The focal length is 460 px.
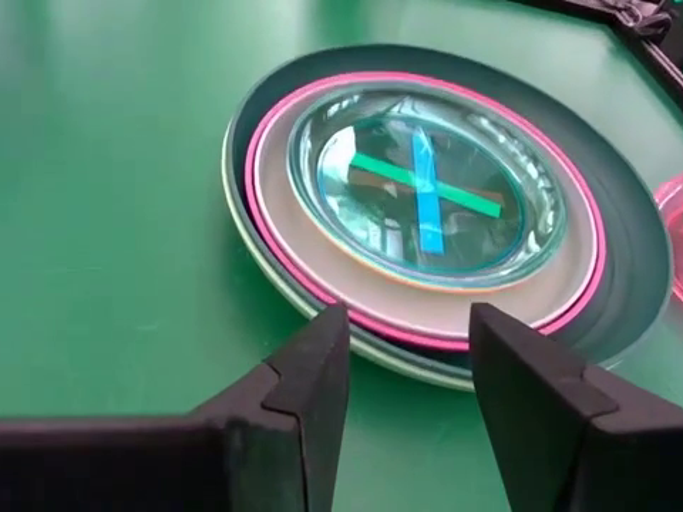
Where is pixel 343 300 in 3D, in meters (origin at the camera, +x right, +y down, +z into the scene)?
(0.001, 0.019, 0.192)

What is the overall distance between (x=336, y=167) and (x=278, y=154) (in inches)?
1.26

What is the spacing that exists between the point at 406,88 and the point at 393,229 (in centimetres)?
10.5

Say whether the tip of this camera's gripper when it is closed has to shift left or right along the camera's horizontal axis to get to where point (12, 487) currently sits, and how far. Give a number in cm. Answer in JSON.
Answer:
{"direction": "left", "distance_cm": 4.1}

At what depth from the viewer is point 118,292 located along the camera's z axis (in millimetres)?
213

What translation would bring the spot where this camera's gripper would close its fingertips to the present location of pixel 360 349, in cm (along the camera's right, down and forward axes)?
(-0.8, 1.9, 7.5)

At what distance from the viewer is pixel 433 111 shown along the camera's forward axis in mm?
283

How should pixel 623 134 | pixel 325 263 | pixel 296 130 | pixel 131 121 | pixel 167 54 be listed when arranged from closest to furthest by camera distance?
pixel 325 263, pixel 296 130, pixel 131 121, pixel 167 54, pixel 623 134

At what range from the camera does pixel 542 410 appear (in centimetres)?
6.9

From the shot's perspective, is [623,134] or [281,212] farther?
[623,134]

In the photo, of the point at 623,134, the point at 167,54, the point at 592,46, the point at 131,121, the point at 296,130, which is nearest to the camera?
the point at 296,130

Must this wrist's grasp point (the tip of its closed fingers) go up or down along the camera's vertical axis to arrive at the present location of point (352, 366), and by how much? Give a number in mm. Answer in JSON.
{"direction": "down", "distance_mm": 32}

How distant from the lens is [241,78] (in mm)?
337

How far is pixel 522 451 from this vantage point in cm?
7.7

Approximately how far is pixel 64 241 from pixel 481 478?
21.8 cm

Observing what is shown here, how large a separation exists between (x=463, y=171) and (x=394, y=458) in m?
0.162

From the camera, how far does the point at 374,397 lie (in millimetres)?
207

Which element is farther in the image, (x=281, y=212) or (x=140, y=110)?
(x=140, y=110)

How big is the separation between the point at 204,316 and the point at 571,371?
17.5 centimetres

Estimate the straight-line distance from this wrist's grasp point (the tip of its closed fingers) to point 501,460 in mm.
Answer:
34

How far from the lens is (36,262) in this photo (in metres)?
0.214

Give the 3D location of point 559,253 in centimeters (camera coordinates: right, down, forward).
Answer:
(11.0, -0.1, 22.7)

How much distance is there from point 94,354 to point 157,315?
0.029 metres

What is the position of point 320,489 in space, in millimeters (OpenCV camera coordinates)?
(-3, 37, 73)

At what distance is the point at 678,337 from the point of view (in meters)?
0.270

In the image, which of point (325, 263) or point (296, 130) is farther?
point (296, 130)

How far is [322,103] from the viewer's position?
0.877 ft
